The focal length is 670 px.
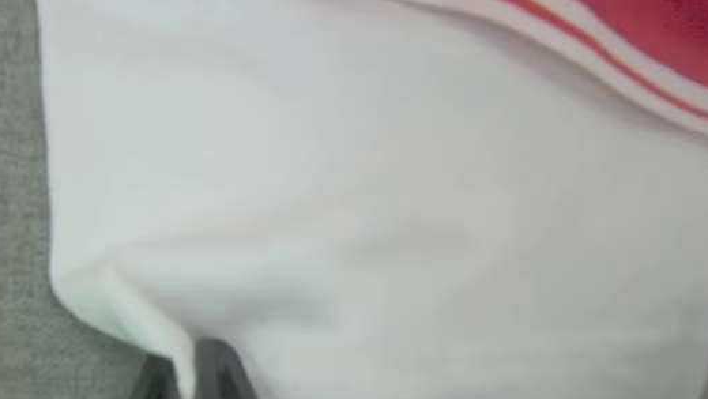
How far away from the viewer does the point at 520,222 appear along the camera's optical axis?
0.450 ft

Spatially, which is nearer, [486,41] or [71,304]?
[71,304]

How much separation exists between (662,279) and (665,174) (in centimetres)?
2.3

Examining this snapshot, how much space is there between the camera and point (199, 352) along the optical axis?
0.311 feet

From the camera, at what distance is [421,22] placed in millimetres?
149

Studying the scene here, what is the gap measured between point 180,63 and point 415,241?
5.4cm

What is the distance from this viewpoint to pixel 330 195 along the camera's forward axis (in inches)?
4.81

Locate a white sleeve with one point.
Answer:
(387,245)

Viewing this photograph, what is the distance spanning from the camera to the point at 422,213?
0.13m

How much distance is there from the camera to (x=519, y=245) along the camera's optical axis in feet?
0.44

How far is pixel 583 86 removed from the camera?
0.16 m

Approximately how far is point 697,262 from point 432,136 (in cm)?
6.1

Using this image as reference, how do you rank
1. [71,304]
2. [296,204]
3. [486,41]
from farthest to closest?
[486,41] > [296,204] > [71,304]

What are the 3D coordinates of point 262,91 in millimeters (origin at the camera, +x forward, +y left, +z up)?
(128, 17, 20)

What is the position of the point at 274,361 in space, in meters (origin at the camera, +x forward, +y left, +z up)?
(0.104, 0.012, -0.026)

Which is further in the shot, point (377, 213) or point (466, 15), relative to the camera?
point (466, 15)

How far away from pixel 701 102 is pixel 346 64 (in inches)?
3.04

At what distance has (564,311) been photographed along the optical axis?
5.26 inches
